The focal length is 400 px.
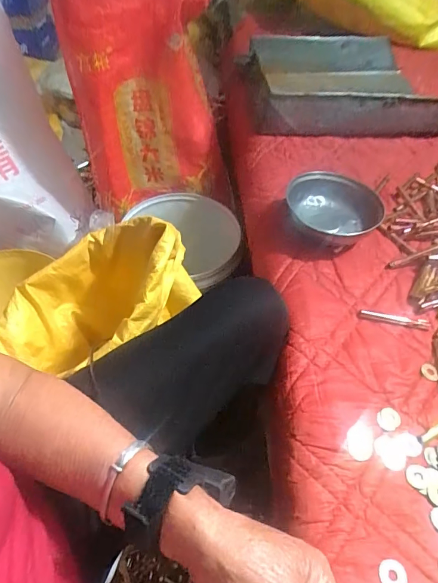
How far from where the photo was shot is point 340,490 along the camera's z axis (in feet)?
1.252

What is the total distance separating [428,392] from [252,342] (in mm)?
208

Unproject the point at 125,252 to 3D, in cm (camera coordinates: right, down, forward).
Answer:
(-15.8, -6.6, 67.4)

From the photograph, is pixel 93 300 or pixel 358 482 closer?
pixel 358 482

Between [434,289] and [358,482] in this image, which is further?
[434,289]

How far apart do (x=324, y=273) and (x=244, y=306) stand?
15.3 centimetres

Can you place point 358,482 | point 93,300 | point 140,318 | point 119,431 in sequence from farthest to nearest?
point 93,300 → point 140,318 → point 358,482 → point 119,431

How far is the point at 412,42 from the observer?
1049mm

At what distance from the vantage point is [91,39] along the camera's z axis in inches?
26.68

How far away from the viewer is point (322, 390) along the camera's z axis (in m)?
0.440

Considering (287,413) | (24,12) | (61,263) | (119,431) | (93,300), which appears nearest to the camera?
(119,431)

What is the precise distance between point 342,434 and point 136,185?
0.751 meters

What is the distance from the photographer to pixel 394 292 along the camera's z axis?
54.3cm

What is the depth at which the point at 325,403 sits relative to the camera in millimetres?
429

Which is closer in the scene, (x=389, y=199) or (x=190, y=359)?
(x=190, y=359)

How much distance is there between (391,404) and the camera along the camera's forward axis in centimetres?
44.2

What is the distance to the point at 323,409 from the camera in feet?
1.395

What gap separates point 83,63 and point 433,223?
696mm

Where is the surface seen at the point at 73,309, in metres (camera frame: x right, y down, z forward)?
(-0.270, 0.034, 0.739)

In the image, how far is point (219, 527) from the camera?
25.8 centimetres

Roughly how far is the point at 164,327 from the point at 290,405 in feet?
0.549

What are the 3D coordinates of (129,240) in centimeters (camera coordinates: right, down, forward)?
(-14.7, -8.4, 65.4)

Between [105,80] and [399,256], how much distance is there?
636 mm
